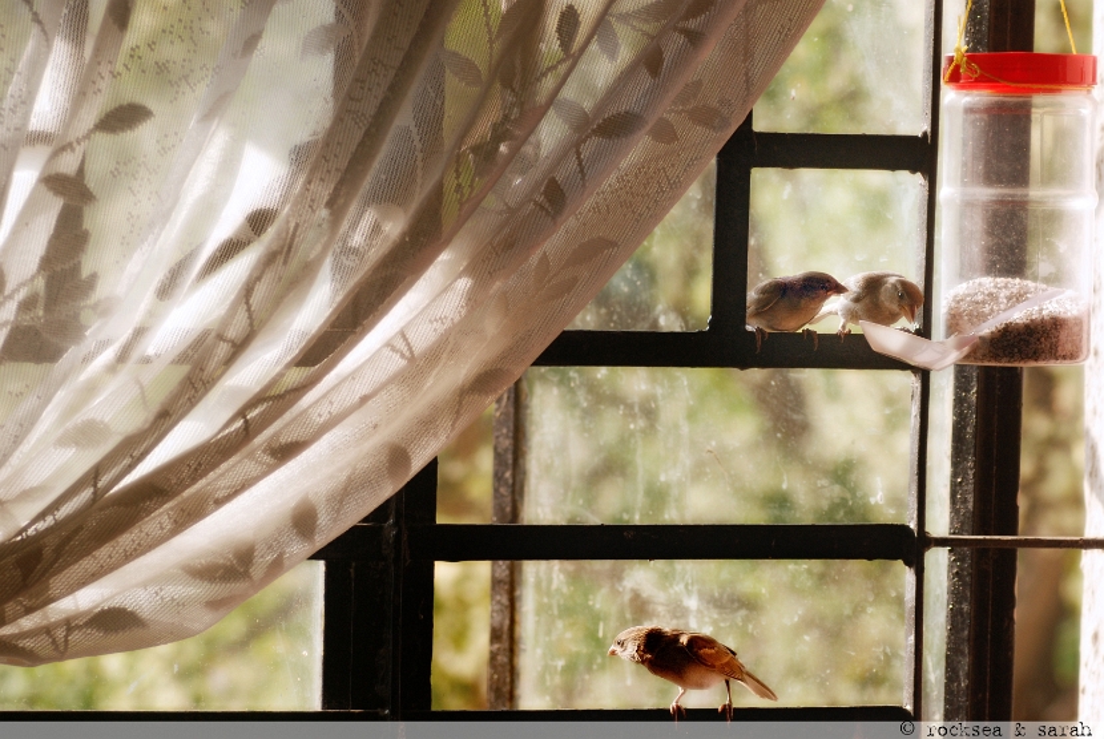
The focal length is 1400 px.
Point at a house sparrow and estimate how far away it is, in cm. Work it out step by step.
Pixel: (687, 662)
Endpoints: (617, 637), (777, 697)
Apparent size = √((777 - 617)² + (697 - 637)²) = 171 px
Real size ≈ 13.9 cm
Distance = focal length × real size / apparent size = 1400 × 13.9 / 171 = 113.8 cm
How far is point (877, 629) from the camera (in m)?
1.306
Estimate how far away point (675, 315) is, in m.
1.288
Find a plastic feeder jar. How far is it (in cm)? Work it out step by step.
Pixel: (1019, 204)
Endpoints: (1019, 52), (1019, 363)
Apparent size = 363 - 52 = 311 px
Real size ≈ 25.8 cm
Distance = focal length × real size / apparent size = 1400 × 25.8 / 311 = 116.1 cm
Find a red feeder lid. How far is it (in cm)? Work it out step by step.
Pixel: (1022, 72)
Endpoints: (943, 72), (1095, 72)
Apparent size = 1095 - 943 = 152 px
Real size ≈ 11.7 cm
Distance = focal length × real size / apparent size = 1400 × 11.7 / 152 = 107.8 cm
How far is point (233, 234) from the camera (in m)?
0.970
